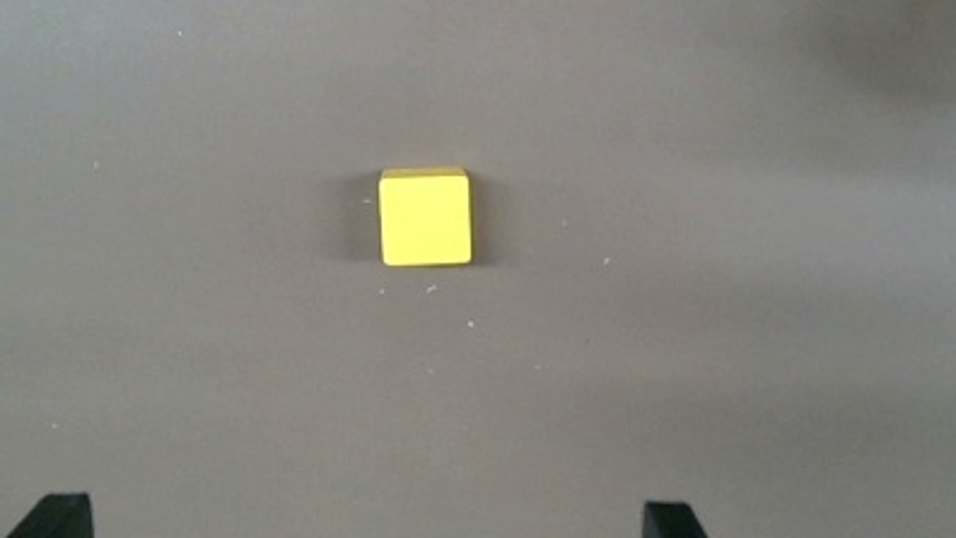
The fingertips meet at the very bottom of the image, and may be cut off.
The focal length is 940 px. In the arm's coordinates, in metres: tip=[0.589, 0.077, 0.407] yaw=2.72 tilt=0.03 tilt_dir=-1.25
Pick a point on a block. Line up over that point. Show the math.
Block: pixel (426, 218)
Where the gripper would land: (424, 228)
Error right in the image: about 0.001 m
Error up in the image: about 0.006 m
Image right, in the arm's axes = (cos(yaw), sin(yaw)) = (cos(2.72), sin(2.72)) = (-0.912, 0.409)
Image up, in the arm's axes = (-sin(yaw), cos(yaw)) = (-0.409, -0.912)
Move = error right * image right + error up * image up = 0.001 * (-0.912, 0.409) + 0.006 * (-0.409, -0.912) = (-0.003, -0.005) m
Goal = tip + move = (0.589, 0.077) + (-0.003, -0.005) = (0.586, 0.072) m
Distance to move = sqrt((-0.003)^2 + (-0.005)^2) = 0.006 m
Lined up to begin with (within 0.02 m)? 0.006 < 0.02, so yes
